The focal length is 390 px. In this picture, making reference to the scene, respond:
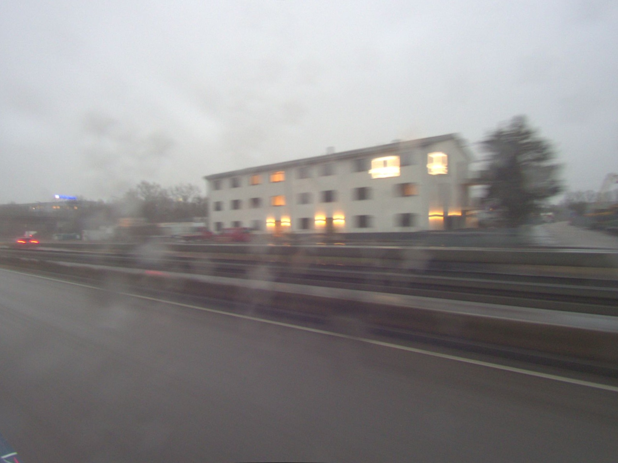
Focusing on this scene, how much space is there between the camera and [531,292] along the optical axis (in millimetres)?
5190

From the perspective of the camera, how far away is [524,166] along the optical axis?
3291 centimetres

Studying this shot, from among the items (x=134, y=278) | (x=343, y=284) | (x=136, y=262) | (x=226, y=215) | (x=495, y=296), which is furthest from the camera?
(x=226, y=215)

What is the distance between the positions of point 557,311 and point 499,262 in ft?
2.96

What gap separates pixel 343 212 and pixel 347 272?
117 ft

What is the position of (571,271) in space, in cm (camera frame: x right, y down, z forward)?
(338, 50, 523)

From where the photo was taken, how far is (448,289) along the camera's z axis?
585 cm

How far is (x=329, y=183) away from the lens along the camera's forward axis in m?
43.1

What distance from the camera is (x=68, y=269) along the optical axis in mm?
16806

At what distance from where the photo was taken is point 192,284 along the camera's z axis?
11.1 metres

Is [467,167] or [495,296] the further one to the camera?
[467,167]

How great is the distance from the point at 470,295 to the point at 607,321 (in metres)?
1.51

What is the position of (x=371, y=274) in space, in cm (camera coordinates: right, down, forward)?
(104, 71, 657)

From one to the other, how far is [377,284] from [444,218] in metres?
29.0

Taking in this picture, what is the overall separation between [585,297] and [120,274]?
1350cm

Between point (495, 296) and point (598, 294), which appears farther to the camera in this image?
point (495, 296)

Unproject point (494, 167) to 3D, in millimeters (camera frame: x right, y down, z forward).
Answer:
(15241, -5142, 32795)

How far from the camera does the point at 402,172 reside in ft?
125

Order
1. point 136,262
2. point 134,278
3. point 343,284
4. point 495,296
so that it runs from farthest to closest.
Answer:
1. point 134,278
2. point 136,262
3. point 343,284
4. point 495,296

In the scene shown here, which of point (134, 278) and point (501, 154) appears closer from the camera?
point (134, 278)

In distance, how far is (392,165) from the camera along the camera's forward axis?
127 ft

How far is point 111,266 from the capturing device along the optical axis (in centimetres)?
1253

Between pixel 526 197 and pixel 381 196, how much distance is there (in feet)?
41.1
